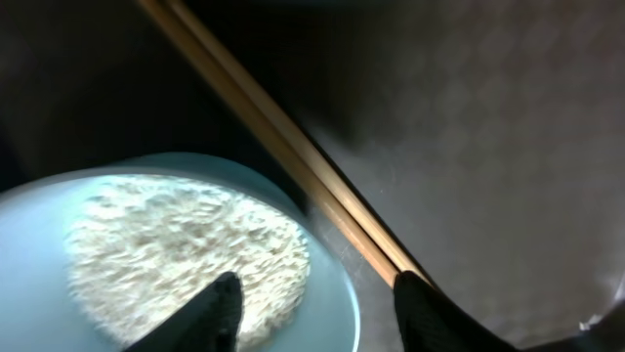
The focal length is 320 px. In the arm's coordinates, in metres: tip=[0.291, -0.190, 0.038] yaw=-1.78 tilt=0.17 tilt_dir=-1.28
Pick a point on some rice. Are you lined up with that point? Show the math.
Rice: at (166, 231)
Spot straight below the gripper: (300, 232)
Error right in the picture ≈ -0.050 m
Error up in the picture ≈ 0.004 m
Picture right, in the arm's axes = (cos(yaw), sin(yaw)) = (cos(-1.78), sin(-1.78)) = (-0.208, -0.978)
Picture up, in the arm's axes = (-sin(yaw), cos(yaw)) = (0.978, -0.208)
Move = error right × picture right + error up × picture up = -0.050 × (-0.208, -0.978) + 0.004 × (0.978, -0.208) = (0.014, 0.048) m
New position = tip + move = (0.291, -0.190) + (0.014, 0.048) = (0.305, -0.142) m
Distance to move = √(0.014² + 0.048²) = 0.050 m
Lined up (within 0.02 m)? 0.050 ≥ 0.02, so no
